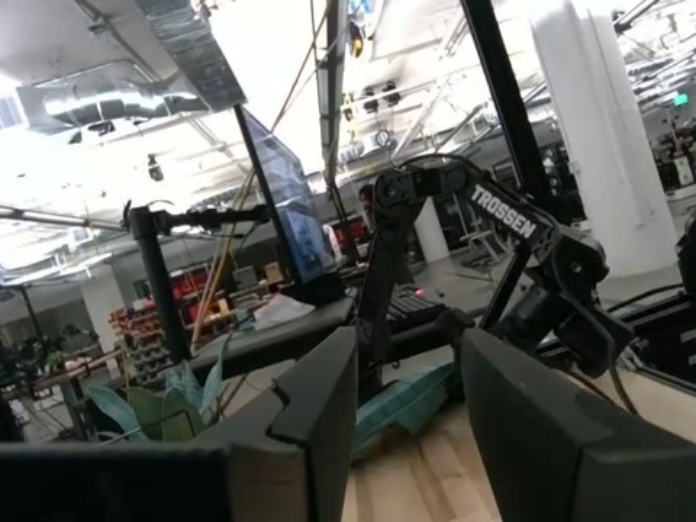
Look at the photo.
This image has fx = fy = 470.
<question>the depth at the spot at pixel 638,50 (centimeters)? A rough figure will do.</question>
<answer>458 cm</answer>
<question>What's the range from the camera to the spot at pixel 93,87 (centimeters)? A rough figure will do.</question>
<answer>323 cm</answer>
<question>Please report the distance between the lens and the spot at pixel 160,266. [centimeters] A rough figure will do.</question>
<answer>105 cm</answer>
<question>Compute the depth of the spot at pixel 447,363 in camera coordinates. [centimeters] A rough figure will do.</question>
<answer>59 cm</answer>
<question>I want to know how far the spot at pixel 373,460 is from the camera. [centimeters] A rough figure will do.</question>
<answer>50 cm</answer>
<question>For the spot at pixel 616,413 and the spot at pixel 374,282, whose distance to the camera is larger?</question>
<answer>the spot at pixel 374,282</answer>
